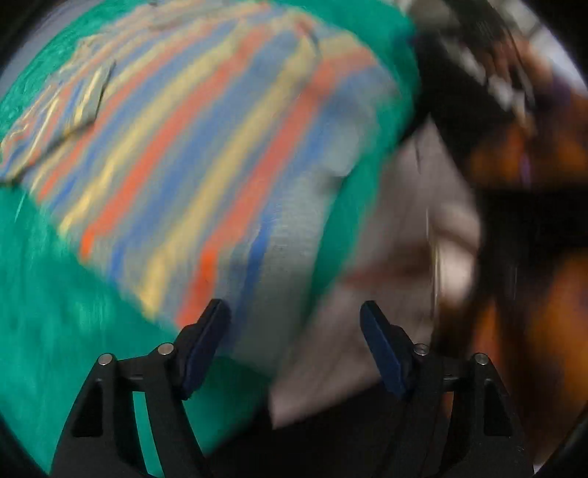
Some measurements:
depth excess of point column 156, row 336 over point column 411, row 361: 5.4 centimeters
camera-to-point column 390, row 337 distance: 8.2 centimeters
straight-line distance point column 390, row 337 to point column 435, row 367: 2.5 centimeters
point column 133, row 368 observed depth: 6.1 centimeters
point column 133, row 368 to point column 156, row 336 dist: 6.6 centimeters
